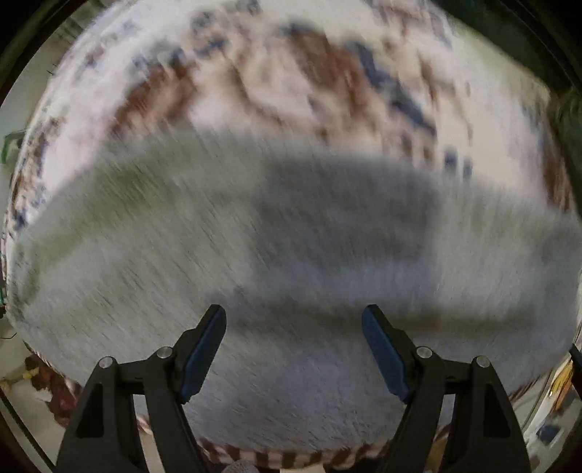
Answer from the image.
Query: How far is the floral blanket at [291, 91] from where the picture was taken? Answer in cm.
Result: 16.0 centimetres
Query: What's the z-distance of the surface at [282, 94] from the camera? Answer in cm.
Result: 16.0 centimetres
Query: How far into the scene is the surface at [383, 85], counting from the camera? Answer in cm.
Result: 15.8 centimetres
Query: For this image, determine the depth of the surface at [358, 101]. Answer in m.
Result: 0.159 metres
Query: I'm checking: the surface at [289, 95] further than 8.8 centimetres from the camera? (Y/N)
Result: Y
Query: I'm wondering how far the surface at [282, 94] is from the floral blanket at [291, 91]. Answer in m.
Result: 0.008 metres
